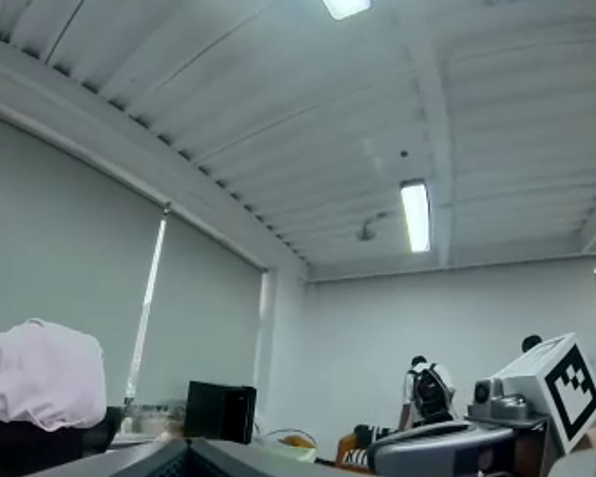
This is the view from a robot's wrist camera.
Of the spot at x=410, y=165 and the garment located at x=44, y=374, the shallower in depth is the garment located at x=44, y=374.
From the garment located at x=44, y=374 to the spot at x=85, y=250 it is 157 centimetres.
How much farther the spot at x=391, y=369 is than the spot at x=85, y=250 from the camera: 197 centimetres.
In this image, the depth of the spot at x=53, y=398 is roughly 31 centimetres.
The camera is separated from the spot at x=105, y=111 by 166 centimetres.
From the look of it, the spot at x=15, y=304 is 99 centimetres from the camera.
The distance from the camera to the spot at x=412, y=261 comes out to 395 centimetres.
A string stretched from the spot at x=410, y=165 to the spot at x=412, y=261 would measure 178 centimetres.
